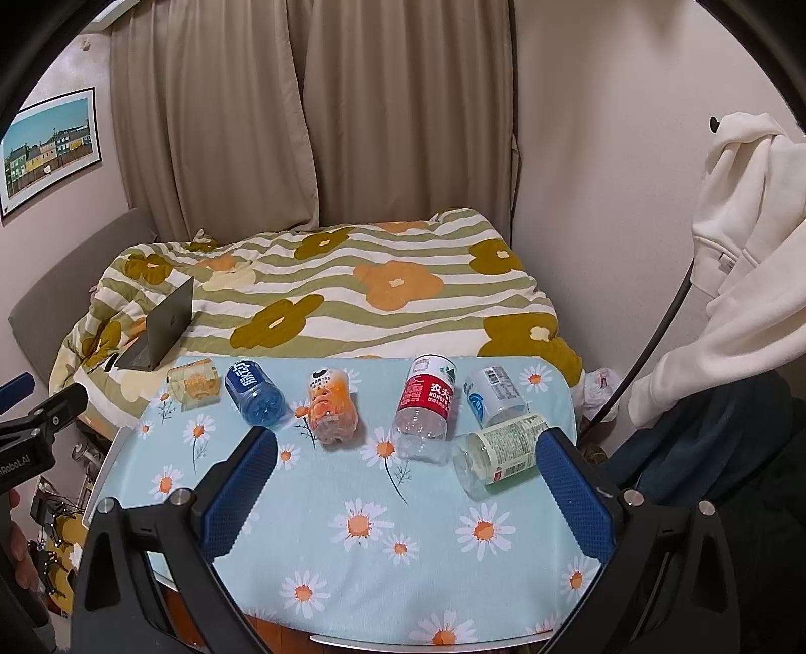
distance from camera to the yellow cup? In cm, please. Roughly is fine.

40 cm

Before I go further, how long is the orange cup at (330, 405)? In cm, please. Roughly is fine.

10 cm

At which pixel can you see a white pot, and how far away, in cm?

not in this picture

